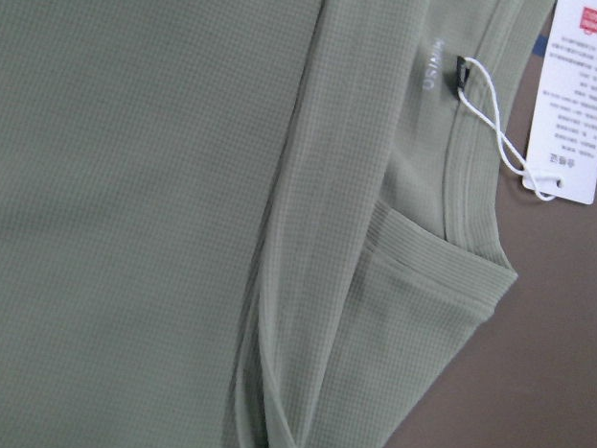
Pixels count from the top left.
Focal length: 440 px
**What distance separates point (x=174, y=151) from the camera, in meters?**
It's roughly 0.177 meters from the lens.

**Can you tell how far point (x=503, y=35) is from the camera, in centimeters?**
It's roughly 20.2 centimeters from the lens.

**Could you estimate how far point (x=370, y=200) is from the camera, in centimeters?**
Looks like 18.8 centimeters.

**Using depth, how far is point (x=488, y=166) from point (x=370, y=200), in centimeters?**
That's roughly 6.1 centimeters.

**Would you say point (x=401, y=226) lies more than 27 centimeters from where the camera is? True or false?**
false

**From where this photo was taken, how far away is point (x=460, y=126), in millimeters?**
Approximately 200 millimeters.

